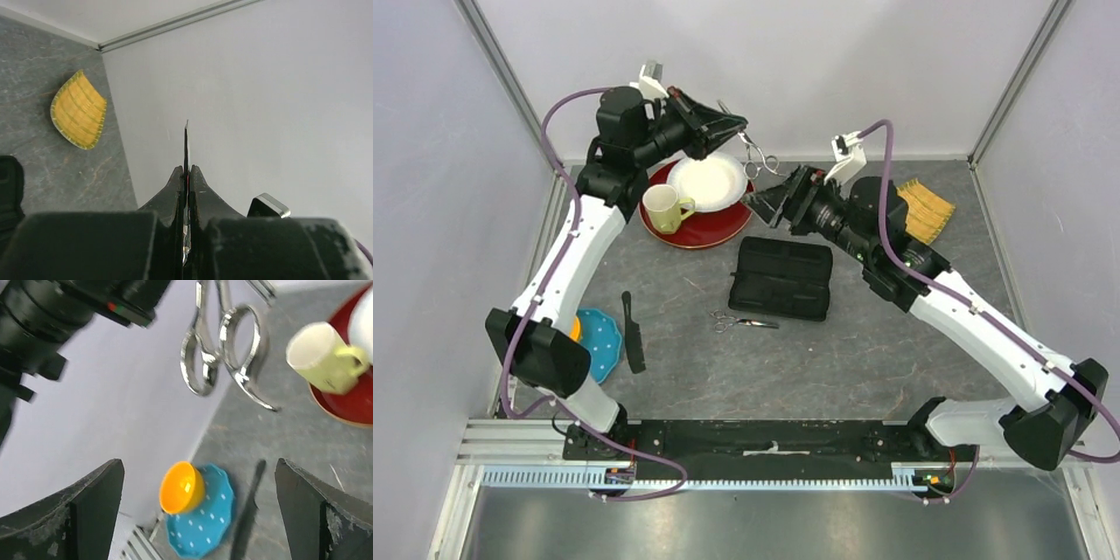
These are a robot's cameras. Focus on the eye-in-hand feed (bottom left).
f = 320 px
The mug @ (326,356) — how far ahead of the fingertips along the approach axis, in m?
Roughly 0.296 meters.
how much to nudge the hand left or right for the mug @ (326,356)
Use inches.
Around 7.3 inches to the right.
